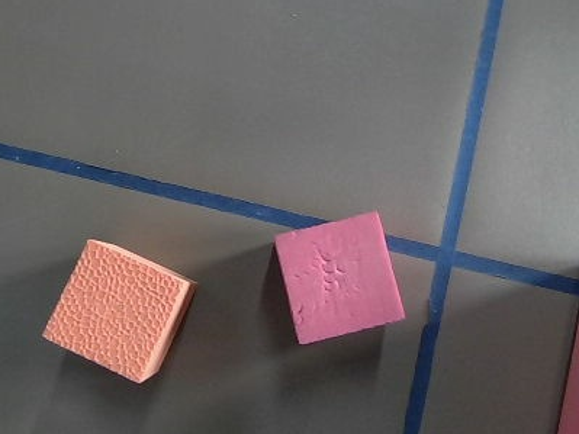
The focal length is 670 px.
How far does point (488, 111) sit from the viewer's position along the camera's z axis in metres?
0.444

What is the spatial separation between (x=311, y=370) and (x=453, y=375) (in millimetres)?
88

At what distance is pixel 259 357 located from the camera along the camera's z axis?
16.74 inches

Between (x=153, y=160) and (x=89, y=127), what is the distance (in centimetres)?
4.9

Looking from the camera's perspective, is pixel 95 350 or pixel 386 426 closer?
pixel 95 350

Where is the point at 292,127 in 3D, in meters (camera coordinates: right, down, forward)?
(0.002, -0.059, 0.440)

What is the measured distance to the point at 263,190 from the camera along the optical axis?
1.430 feet

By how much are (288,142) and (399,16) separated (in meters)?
0.115

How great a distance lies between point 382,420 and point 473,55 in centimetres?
24.2

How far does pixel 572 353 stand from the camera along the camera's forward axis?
0.427 meters

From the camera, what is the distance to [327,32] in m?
0.447

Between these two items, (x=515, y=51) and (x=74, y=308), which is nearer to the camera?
(x=74, y=308)

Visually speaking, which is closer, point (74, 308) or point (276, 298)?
point (74, 308)

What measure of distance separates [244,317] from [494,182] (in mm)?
182

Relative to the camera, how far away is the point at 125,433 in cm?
41.9

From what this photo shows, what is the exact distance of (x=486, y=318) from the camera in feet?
1.413

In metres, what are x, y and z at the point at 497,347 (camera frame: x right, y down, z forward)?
(0.129, 0.081, 0.429)

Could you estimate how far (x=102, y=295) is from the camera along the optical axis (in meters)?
0.369

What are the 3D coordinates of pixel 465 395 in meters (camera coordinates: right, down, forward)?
(0.108, 0.110, 0.426)

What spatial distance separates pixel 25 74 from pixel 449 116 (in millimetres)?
284

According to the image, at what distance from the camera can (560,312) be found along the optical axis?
17.00 inches
